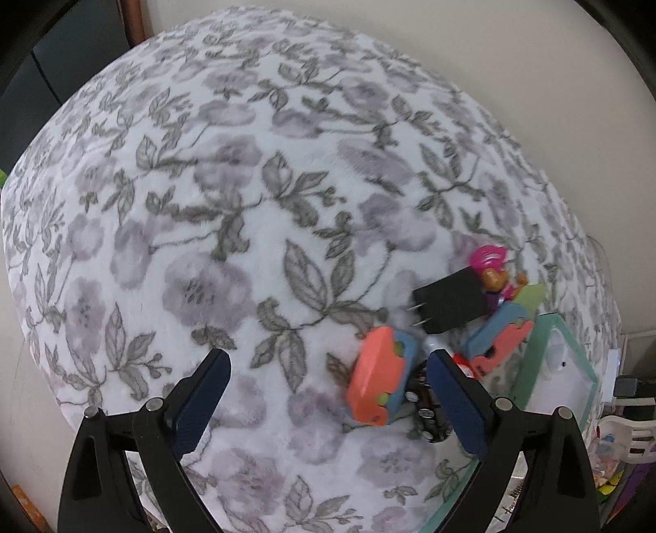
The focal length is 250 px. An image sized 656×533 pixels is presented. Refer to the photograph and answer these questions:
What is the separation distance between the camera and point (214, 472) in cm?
14.2

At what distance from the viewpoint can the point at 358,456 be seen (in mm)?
164

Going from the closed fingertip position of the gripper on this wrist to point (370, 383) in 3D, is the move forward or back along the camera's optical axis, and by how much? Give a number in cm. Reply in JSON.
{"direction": "forward", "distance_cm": 2.7}

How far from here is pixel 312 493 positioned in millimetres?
150

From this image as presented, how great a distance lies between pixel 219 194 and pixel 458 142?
0.916ft

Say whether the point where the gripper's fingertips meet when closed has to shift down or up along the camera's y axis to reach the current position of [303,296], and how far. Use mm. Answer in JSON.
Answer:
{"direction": "up", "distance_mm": 24}

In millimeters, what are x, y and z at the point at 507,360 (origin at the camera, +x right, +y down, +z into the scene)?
(186, 81, 202)

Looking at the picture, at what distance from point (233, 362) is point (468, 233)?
238 mm

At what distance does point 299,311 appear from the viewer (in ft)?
0.59

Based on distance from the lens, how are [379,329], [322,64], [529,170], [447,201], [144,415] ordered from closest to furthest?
[144,415] < [379,329] < [447,201] < [322,64] < [529,170]

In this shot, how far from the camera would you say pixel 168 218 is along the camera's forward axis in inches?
6.92

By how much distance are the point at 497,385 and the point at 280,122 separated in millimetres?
343

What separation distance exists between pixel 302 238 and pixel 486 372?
192 millimetres

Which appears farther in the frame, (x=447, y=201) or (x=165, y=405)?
(x=447, y=201)

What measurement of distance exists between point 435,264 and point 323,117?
18.5 cm

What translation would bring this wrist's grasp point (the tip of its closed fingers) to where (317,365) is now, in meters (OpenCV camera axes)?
(-0.006, 0.026, 0.044)

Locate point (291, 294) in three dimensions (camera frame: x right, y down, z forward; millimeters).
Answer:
(-25, 9, 181)

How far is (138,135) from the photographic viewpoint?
0.19 m

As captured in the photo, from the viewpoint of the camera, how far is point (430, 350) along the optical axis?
0.18 meters

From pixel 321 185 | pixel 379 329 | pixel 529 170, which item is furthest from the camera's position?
pixel 529 170

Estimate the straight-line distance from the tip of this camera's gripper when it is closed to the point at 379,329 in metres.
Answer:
0.05

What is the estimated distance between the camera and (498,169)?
253 mm

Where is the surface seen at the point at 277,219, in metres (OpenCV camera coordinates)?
(-0.039, -0.049, 0.190)

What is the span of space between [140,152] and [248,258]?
0.18 meters

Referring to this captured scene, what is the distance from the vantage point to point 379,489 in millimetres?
159

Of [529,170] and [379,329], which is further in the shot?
[529,170]
